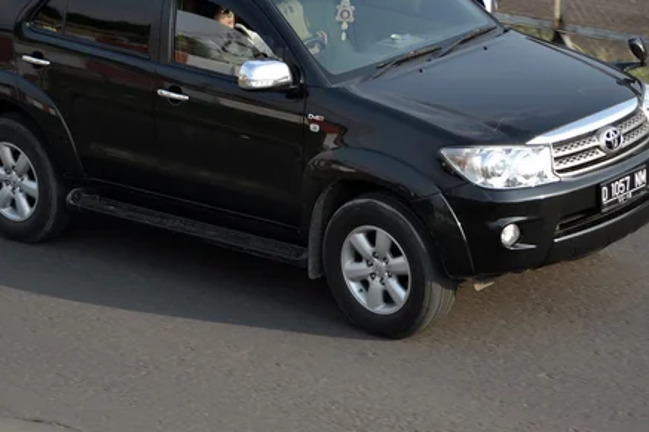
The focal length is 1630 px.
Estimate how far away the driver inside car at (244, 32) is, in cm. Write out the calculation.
Edges: (219, 8), (275, 57)
Actual size ≈ 36.3 cm
Size in pixels = √((275 − 219)² + (57 − 8)²) = 74 px
Distance from the camera = focal length × actual size / size in pixels = 1630 × 36.3 / 74 = 799.6 cm
